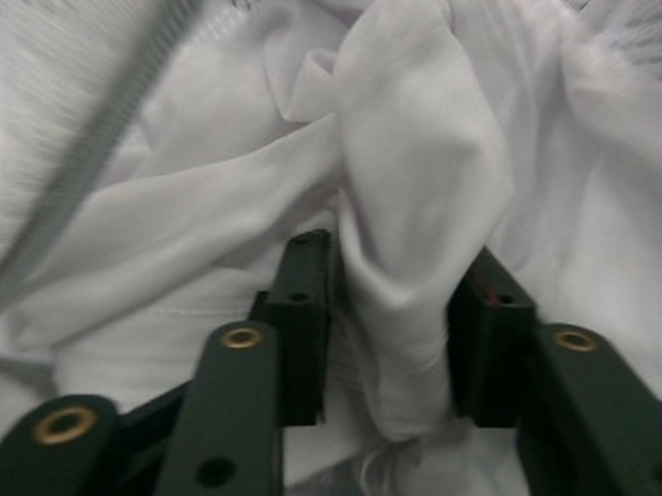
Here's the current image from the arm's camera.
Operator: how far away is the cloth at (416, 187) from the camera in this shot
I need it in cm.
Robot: About 8.3 centimetres.
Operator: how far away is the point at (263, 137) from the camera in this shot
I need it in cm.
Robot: About 12.0 centimetres.
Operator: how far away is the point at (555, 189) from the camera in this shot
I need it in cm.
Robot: About 12.9 centimetres.
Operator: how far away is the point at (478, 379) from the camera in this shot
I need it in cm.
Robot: About 7.4 centimetres.
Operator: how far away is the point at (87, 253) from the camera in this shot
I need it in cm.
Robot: About 10.0 centimetres.
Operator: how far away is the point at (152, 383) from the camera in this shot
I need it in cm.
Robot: About 10.3 centimetres.
